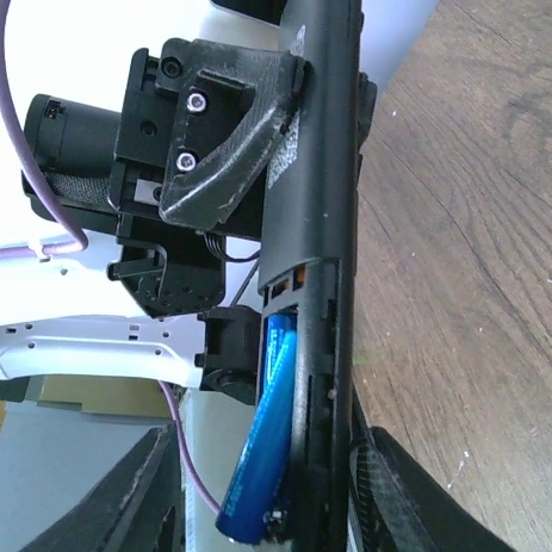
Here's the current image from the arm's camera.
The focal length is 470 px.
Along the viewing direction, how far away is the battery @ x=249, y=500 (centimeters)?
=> Maybe 8.9 cm.
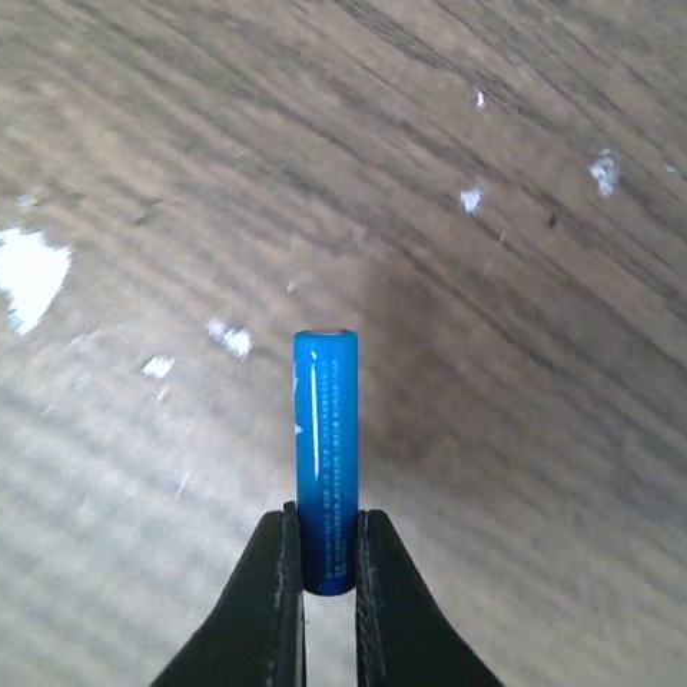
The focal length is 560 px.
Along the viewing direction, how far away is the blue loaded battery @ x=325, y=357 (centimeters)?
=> Maybe 8.5 cm.
